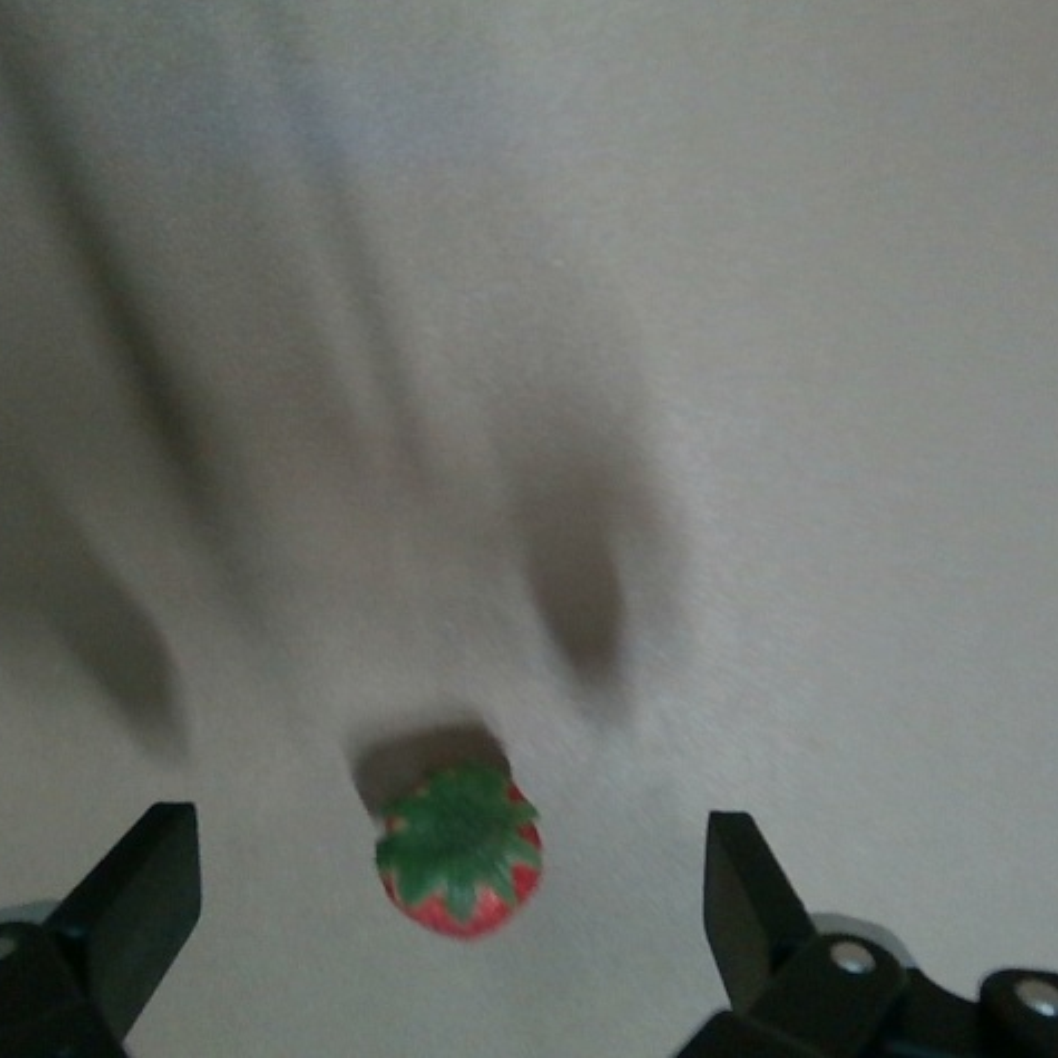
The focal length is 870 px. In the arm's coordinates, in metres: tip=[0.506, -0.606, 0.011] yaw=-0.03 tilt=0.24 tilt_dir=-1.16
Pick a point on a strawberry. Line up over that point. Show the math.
Strawberry: pixel (459, 847)
Spot straight below the gripper: (453, 859)
Error right in the image ~ 0.001 m
Error up in the image ~ 0.002 m
Image right, in the arm's axes = (cos(yaw), sin(yaw)) = (cos(-0.03), sin(-0.03)) = (1.000, -0.030)
Image up, in the arm's axes = (-sin(yaw), cos(yaw)) = (0.030, 1.000)
Move = error right * image right + error up * image up = 0.001 * (1.000, -0.030) + 0.002 * (0.030, 1.000) = (0.001, 0.002) m
New position = tip + move = (0.506, -0.606) + (0.001, 0.002) = (0.507, -0.604) m
Length of the move = sqrt(0.001**2 + 0.002**2) = 0.002 m
Lined up before the move (within 0.02 m)? 0.002 < 0.02, so yes
